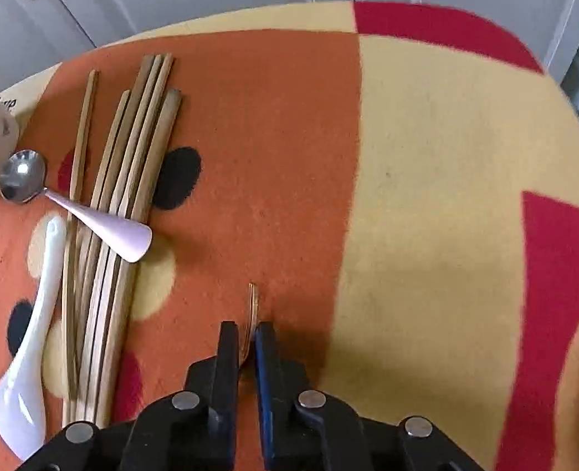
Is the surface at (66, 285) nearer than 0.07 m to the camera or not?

no

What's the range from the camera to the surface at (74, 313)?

0.140 m

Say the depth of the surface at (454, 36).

0.178 m

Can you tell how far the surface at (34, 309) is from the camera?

0.144 m

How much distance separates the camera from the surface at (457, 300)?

0.126 m

